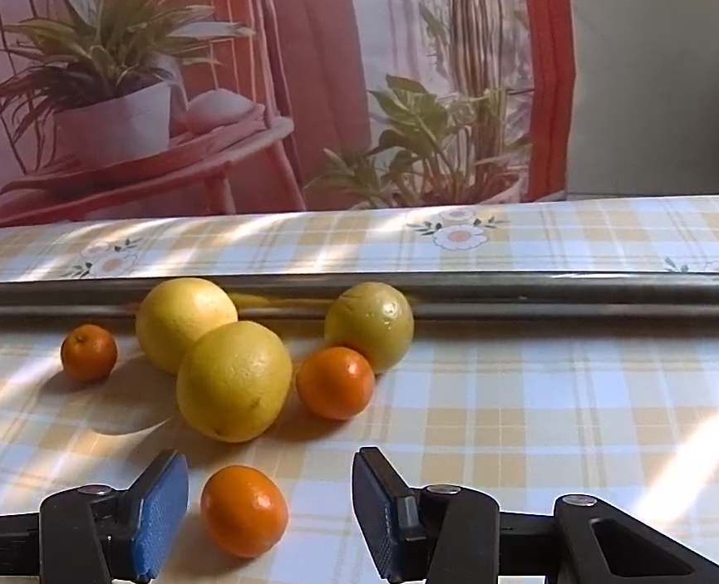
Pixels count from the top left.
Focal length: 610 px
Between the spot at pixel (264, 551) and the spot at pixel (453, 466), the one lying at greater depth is the spot at pixel (453, 466).
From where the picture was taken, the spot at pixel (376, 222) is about 46.8 centimetres away.
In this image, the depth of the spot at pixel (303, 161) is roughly 81.9 centimetres.
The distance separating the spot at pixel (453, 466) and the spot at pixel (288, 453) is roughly 7.9 centimetres.
